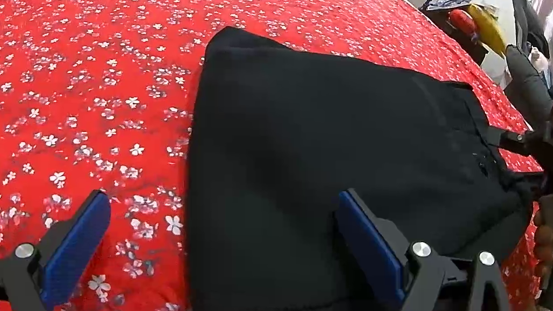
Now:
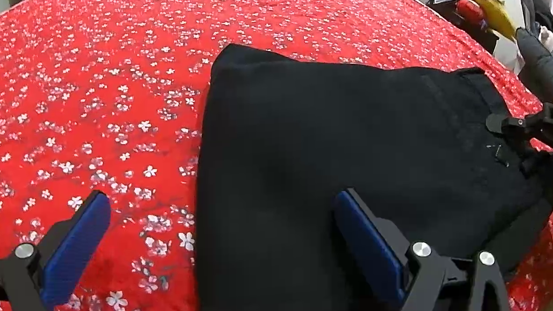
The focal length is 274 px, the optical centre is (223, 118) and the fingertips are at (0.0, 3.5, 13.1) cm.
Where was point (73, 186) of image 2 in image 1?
[56, 161]
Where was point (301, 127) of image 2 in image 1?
[295, 114]
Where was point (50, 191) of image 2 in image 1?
[31, 164]
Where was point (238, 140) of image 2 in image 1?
[231, 122]
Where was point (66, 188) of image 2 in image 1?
[48, 162]
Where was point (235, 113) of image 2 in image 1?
[229, 95]
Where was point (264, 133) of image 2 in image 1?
[258, 117]
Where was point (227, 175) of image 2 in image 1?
[218, 158]
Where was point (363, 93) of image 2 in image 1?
[356, 87]
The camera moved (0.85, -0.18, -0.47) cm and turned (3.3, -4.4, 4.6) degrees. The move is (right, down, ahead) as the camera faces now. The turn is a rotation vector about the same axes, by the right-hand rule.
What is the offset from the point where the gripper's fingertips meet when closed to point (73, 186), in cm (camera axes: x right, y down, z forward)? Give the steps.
Same point in image 1: (56, 161)
Lens distortion: too large to triangulate
Estimated depth ≈ 15.3 cm
Right of the camera ≈ -9.6 cm
Down from the camera ≈ 4.4 cm
From the fingertips = (right, down, depth) - fingertips = (-9.6, 4.4, 15.3) - (0.0, 3.5, 13.1) = (-9.6, 0.9, 2.2) cm
Would the fingertips close on that exact spot? no
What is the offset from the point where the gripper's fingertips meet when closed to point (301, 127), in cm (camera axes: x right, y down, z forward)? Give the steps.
Same point in image 1: (295, 114)
Lens distortion: small
Corrected for the turn = (295, 114) rotated by (-3.3, 4.4, -4.6) degrees = (318, 123)
Parallax in x = 318 - 301 = 17 px
Pixels from centre = 318 - 223 = 95 px
Depth = (focal length * move right - pixels from centre * move ahead) / parallax = (274 * 0.85 - 95 * (-0.47)) / 17 = (232.9 - (-44.65)) / 17 = 277.55 / 17 = 16.3 cm
Right of the camera = (x - centre x) * depth / focal length = (301 - 223) * 16.3 / 274 = 4.6 cm
Down from the camera = (y - centre y) * depth / focal length = (127 - 118) * 16.3 / 274 = 0.5 cm
From the fingertips = (right, down, depth) - fingertips = (4.6, 0.5, 16.3) - (0.0, 3.5, 13.1) = (4.6, -3.0, 3.2) cm
Would the fingertips close on that exact spot? no
